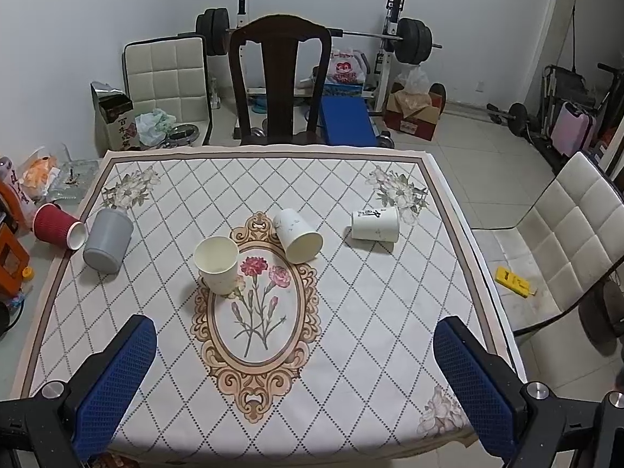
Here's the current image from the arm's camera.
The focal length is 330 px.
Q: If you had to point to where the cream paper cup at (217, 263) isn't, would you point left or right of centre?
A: Right
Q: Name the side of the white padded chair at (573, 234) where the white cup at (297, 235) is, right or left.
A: Left
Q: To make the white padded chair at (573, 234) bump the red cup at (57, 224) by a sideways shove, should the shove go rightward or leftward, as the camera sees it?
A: Leftward
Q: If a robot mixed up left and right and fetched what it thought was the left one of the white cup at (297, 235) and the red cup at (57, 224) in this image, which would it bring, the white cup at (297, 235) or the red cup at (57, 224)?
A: The white cup
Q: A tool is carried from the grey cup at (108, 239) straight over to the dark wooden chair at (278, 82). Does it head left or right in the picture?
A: Right
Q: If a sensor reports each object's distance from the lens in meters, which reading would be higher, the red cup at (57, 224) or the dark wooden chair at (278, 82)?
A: The dark wooden chair
